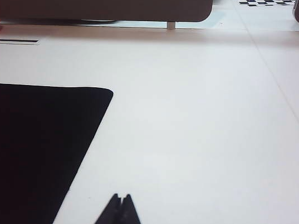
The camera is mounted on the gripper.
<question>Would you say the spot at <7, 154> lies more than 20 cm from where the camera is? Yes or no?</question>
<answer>yes</answer>
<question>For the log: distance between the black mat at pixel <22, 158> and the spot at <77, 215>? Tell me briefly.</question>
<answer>Around 10.7 cm.</answer>
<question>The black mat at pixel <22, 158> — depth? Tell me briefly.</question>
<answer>Roughly 29.5 cm from the viewpoint.</answer>
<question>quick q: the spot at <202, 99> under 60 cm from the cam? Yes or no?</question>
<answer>yes</answer>
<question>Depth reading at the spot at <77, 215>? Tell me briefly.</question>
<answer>I'd say 23.9 cm.</answer>
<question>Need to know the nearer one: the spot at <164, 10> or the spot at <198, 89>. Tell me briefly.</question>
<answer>The spot at <198, 89> sits closer.</answer>
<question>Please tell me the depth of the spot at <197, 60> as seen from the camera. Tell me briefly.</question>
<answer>Roughly 51.7 cm from the viewpoint.</answer>
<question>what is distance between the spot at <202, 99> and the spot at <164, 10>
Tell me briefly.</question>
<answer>~35.6 cm</answer>
